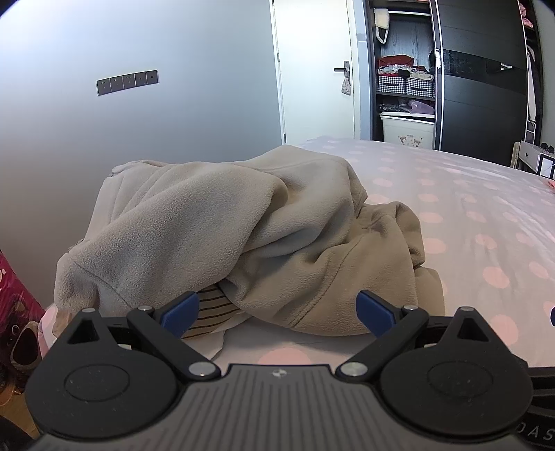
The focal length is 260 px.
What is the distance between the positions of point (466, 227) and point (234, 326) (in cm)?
65.3

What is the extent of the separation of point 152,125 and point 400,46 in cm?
268.0

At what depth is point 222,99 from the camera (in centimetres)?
185.4

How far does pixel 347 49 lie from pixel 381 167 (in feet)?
5.665

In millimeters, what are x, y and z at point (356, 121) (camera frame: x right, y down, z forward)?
(768, -1079, 2319)

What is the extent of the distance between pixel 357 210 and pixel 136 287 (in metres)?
0.464

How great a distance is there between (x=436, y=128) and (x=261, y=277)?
247.7 centimetres

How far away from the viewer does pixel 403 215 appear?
466mm

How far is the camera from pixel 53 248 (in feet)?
3.376

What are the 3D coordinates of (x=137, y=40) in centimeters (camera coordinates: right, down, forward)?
(-84.4, -115.6, 108.7)

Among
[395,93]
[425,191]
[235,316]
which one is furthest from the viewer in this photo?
[395,93]

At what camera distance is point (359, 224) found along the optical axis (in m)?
0.514

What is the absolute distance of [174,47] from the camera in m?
1.336

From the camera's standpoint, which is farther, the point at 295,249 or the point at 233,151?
the point at 233,151

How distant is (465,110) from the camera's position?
1.756 meters

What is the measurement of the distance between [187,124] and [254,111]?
2.626ft

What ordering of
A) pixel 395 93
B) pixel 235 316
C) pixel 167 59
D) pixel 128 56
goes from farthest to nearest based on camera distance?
pixel 395 93
pixel 167 59
pixel 128 56
pixel 235 316

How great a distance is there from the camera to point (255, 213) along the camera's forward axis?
0.329m

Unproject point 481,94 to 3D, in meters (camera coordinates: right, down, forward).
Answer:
(1.853, -1.255, 1.587)

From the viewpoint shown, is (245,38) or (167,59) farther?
(245,38)

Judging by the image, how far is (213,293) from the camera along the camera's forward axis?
0.350 meters

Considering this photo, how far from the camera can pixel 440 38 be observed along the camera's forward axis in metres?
1.525

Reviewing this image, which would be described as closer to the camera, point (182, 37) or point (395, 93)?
point (182, 37)
